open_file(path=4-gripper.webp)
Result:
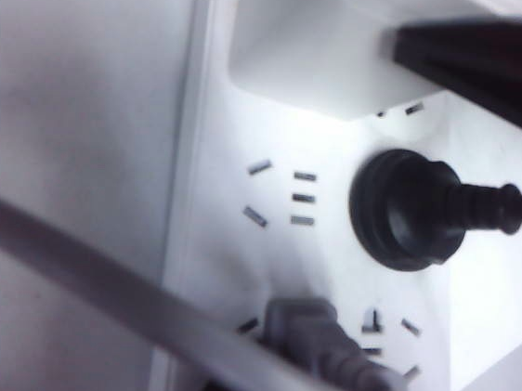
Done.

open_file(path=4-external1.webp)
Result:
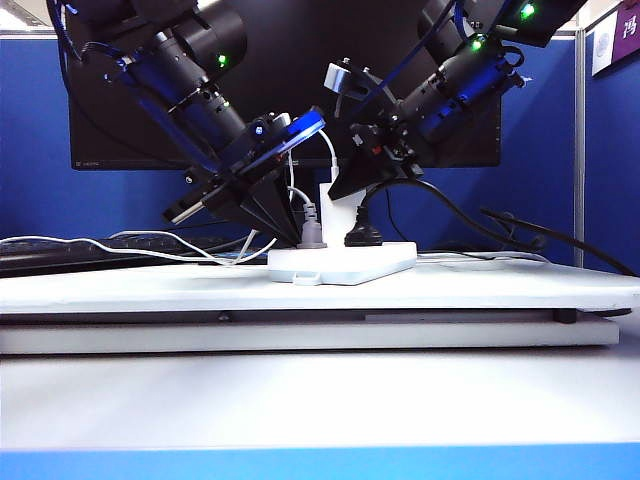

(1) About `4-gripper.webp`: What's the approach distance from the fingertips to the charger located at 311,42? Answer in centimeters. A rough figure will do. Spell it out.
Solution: Two centimetres.
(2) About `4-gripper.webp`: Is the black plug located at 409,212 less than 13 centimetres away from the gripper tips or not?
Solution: Yes.
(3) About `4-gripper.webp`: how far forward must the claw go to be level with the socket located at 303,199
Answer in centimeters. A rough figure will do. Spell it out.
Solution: Three centimetres.
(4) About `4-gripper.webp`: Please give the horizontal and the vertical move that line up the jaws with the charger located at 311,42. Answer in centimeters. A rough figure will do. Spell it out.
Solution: One centimetre to the right / six centimetres up.
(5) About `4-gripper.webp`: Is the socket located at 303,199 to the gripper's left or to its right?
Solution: Right.
